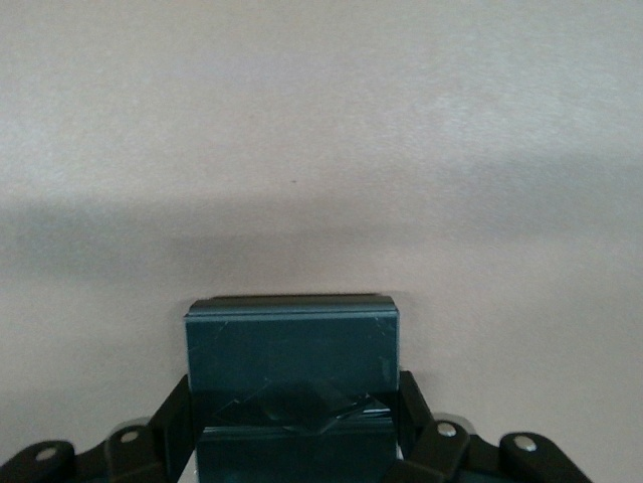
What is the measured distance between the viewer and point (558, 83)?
5.29 inches

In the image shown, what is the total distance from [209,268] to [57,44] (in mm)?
90

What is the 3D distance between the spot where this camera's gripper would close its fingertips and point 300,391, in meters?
0.033

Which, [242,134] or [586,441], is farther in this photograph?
[586,441]

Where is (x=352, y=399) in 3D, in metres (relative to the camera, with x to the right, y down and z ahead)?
(0.010, 0.054, 0.133)

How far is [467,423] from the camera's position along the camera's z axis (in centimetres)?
15.3

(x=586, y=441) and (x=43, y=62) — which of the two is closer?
(x=43, y=62)

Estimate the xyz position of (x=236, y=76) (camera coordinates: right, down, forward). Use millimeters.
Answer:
(-30, -57, 132)

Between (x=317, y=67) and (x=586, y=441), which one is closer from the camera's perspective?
(x=317, y=67)

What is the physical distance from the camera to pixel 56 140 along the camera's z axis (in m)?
0.135

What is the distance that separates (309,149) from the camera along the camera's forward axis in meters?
0.137

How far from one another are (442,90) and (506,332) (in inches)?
3.69

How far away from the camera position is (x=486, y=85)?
134 mm

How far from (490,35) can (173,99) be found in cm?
11.1

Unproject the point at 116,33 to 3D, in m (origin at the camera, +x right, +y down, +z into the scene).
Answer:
(-0.070, -0.070, 0.129)

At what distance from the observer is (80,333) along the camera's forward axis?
14.6cm

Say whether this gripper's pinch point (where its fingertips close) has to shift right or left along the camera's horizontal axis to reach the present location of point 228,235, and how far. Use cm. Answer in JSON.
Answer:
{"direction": "left", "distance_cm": 2.4}

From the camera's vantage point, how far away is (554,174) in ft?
0.458

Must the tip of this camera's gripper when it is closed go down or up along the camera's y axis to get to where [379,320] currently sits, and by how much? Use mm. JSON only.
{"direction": "up", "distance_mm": 34}

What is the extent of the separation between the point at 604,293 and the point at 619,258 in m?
0.014

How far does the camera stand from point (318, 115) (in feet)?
0.442

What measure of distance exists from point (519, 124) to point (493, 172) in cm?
1.9

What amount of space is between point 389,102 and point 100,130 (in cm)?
10.1

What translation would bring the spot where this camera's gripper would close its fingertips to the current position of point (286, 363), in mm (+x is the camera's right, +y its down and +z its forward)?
(-2, -19, -33)

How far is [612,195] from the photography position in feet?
0.463
